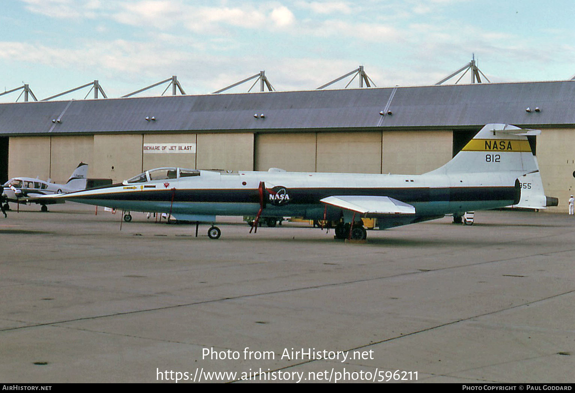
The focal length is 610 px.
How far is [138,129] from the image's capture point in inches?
2356

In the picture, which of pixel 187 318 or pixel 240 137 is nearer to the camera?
pixel 187 318

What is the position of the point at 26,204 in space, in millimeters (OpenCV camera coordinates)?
(-21074, 621, 49375)

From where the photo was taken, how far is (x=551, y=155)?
49.0m

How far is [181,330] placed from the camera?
742 centimetres

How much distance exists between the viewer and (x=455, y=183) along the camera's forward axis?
74.7ft

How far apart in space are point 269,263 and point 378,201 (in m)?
7.81

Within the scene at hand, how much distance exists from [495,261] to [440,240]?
7163 mm

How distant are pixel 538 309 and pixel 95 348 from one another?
6495mm

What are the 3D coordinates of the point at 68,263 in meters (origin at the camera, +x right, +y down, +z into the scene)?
(-4.98, 1.52, 13.91)

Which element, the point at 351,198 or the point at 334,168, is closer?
the point at 351,198

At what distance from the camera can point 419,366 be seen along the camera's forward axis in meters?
6.02

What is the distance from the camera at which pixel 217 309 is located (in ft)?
29.1

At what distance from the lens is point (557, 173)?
49.1 m

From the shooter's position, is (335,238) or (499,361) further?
(335,238)

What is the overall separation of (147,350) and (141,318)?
1729 mm

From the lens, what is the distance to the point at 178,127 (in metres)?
58.5

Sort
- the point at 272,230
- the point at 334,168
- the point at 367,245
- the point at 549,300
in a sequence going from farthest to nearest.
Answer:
the point at 334,168 → the point at 272,230 → the point at 367,245 → the point at 549,300

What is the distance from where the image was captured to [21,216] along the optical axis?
35156 millimetres

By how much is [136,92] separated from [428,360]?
62.0m

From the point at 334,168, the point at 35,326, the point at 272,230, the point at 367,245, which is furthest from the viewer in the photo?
the point at 334,168

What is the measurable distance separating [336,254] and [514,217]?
30.5 m

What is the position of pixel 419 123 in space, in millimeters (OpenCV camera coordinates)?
(10923, -6030, 50781)
